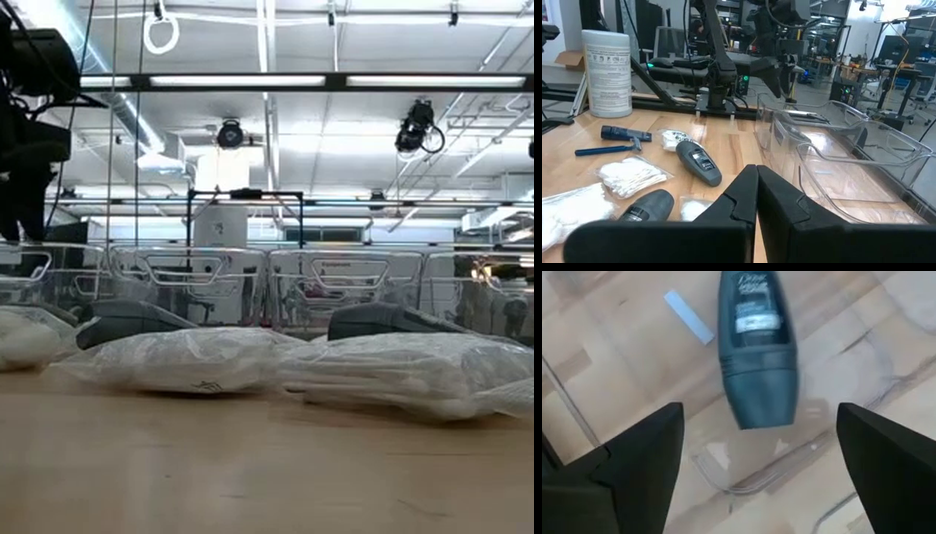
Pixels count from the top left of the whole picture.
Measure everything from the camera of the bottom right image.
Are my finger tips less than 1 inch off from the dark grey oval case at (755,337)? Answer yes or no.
No
